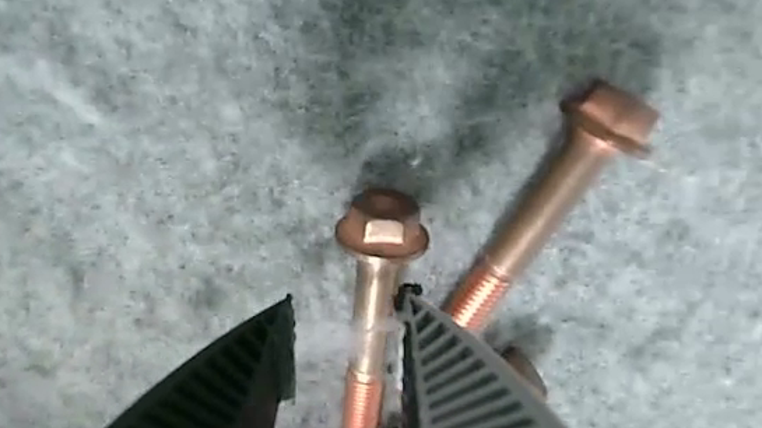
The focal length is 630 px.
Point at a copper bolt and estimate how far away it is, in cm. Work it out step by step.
Location: (607, 120)
Edge pixels: (468, 272), (633, 97)
Apparent size = sqrt((633 - 468)^2 + (272 - 97)^2) = 241 px
Actual size ≈ 5.3 cm
Distance from the camera = focal length * actual size / apparent size = 630 * 5.3 / 241 = 13.9 cm
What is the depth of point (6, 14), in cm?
12.1
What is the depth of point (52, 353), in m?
0.156
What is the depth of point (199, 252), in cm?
14.7
